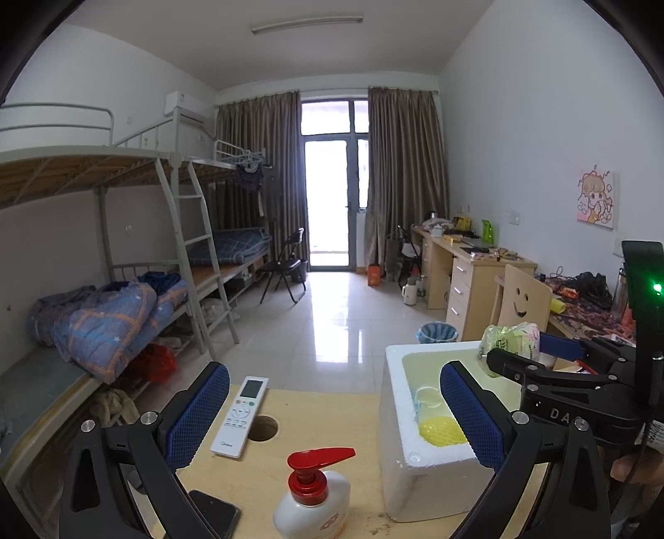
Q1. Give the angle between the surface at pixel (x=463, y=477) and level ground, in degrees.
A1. 88

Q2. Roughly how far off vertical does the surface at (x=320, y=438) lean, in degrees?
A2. 90

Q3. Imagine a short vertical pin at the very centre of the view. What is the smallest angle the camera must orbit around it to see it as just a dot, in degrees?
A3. 73

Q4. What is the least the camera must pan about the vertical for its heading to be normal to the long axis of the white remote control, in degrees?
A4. 85

